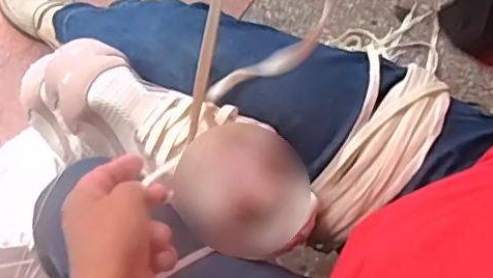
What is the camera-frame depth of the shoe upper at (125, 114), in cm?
52.4
